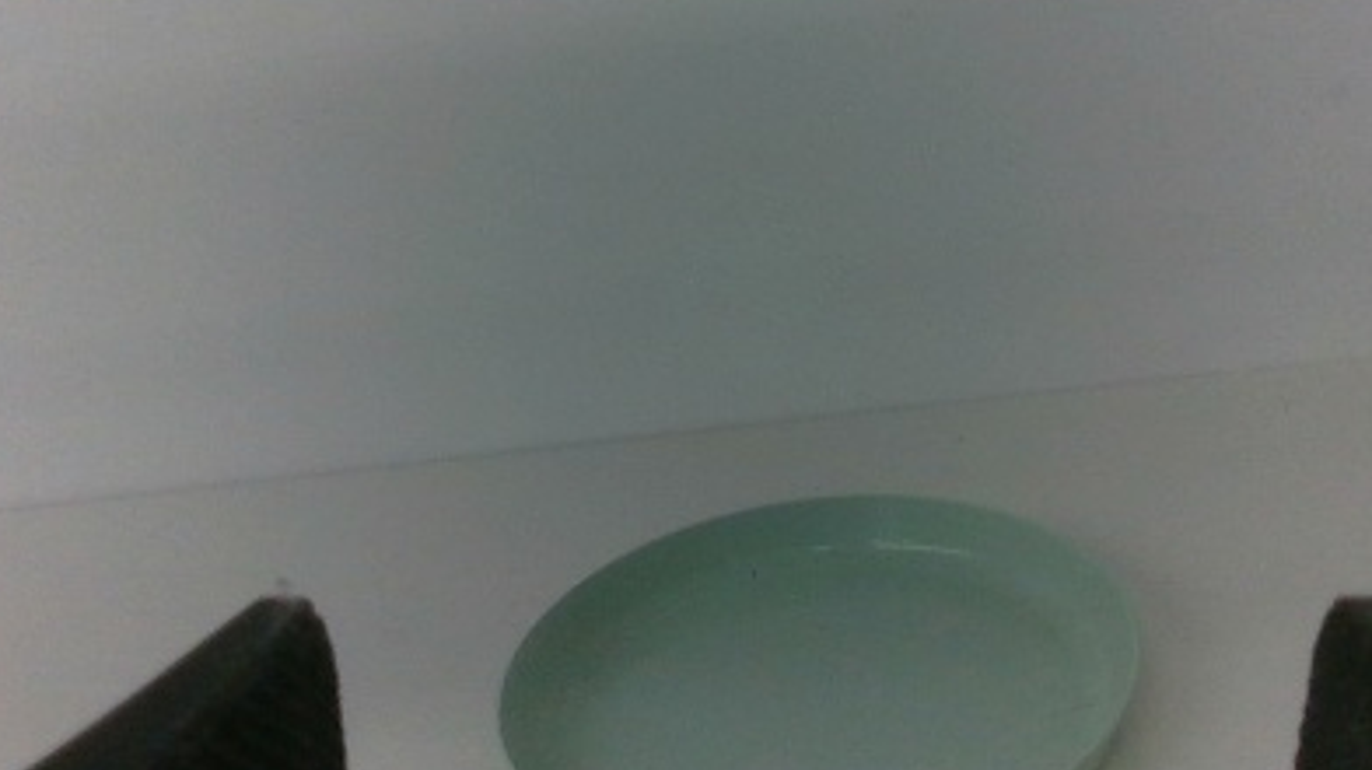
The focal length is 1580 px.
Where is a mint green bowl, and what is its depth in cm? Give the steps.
Position in the image: (820, 694)
Edges: (502, 700), (1132, 700)
Apparent size = 1132 - 502 = 630 px
Actual size ~ 18.3 cm
Distance = focal length * actual size / apparent size = 1580 * 18.3 / 630 = 45.9 cm
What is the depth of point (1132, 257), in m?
0.63
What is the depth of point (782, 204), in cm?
63.0
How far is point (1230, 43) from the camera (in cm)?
60.2
